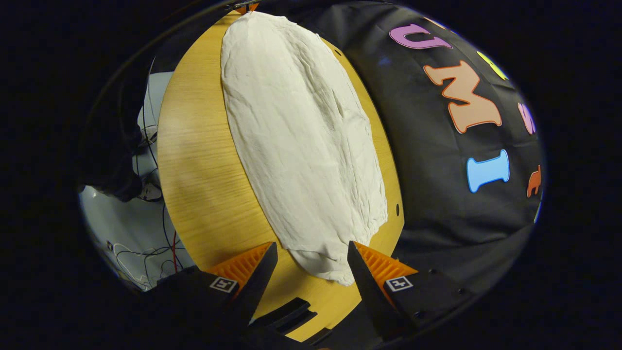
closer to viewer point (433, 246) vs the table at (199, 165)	The table at (199, 165).
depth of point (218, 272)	3.0in.
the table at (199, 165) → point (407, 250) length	41.2in.
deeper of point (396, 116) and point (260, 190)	Point (396, 116).
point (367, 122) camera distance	16.2in.
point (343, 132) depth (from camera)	9.8in.
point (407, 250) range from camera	28.2in.
